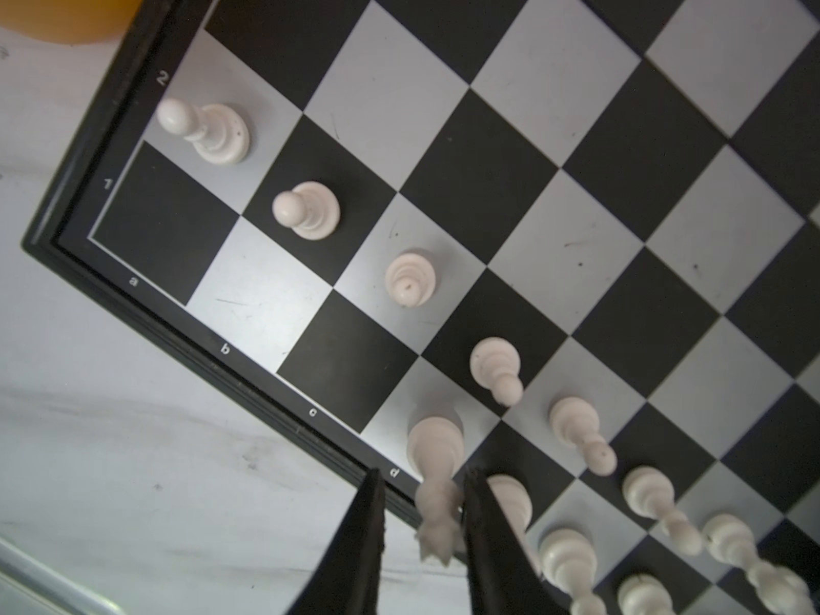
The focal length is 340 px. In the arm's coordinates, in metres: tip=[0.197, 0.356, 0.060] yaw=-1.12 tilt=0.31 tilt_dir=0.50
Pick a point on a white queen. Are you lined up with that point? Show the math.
White queen: at (435, 447)
Going straight down, the gripper lands at: (417, 487)
Offset right in the picture ≈ 0.005 m
Offset up in the picture ≈ 0.002 m
Picture right, in the arm's axes = (cos(yaw), sin(yaw)) = (cos(-1.12), sin(-1.12)) = (0.436, -0.900)
Picture up, in the arm's axes = (-sin(yaw), cos(yaw)) = (0.900, 0.436)
Move = offset right · picture right + offset up · picture up = 0.005 · (0.436, -0.900) + 0.002 · (0.900, 0.436) = (0.004, -0.004) m
Goal = tip + move = (0.197, 0.356) + (0.004, -0.004) = (0.201, 0.352) m
Distance to move = √(0.004² + (-0.004)²) = 0.006 m
Lined up (within 0.02 m)? 0.006 < 0.02, so yes
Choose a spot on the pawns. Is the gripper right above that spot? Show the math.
Pawns: at (578, 426)
Going straight down, the gripper lands at: (417, 487)
Offset right in the picture ≈ 0.051 m
Offset up in the picture ≈ 0.007 m
Picture right, in the arm's axes = (cos(yaw), sin(yaw)) = (cos(-1.12), sin(-1.12)) = (0.436, -0.900)
Picture up, in the arm's axes = (-sin(yaw), cos(yaw)) = (0.900, 0.436)
Move = offset right · picture right + offset up · picture up = 0.051 · (0.436, -0.900) + 0.007 · (0.900, 0.436) = (0.029, -0.043) m
Goal = tip + move = (0.197, 0.356) + (0.029, -0.043) = (0.226, 0.313) m
Distance to move = √(0.029² + (-0.043)²) = 0.052 m
Lined up (within 0.02 m)? 0.052 ≥ 0.02, so no
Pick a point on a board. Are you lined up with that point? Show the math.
Board: at (601, 254)
Going straight down, the gripper lands at: (417, 487)
Offset right in the picture ≈ 0.058 m
Offset up in the picture ≈ 0.058 m
Picture right, in the arm's axes = (cos(yaw), sin(yaw)) = (cos(-1.12), sin(-1.12)) = (0.436, -0.900)
Picture up, in the arm's axes = (-sin(yaw), cos(yaw)) = (0.900, 0.436)
Move = offset right · picture right + offset up · picture up = 0.058 · (0.436, -0.900) + 0.058 · (0.900, 0.436) = (0.077, -0.027) m
Goal = tip + move = (0.197, 0.356) + (0.077, -0.027) = (0.274, 0.329) m
Distance to move = √(0.077² + (-0.027)²) = 0.082 m
Lined up (within 0.02 m)? 0.082 ≥ 0.02, so no
